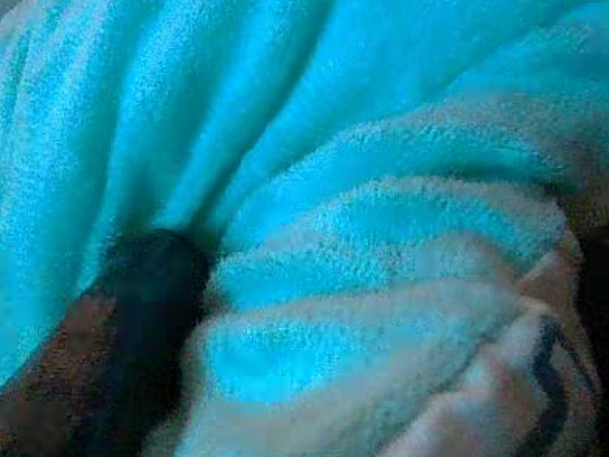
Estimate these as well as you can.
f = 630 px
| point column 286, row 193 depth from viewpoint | 3.3 inches |
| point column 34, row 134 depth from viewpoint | 3.7 inches |
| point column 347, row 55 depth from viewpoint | 3.3 inches |
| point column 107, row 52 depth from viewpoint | 3.6 inches |
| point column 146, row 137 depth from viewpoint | 3.5 inches |
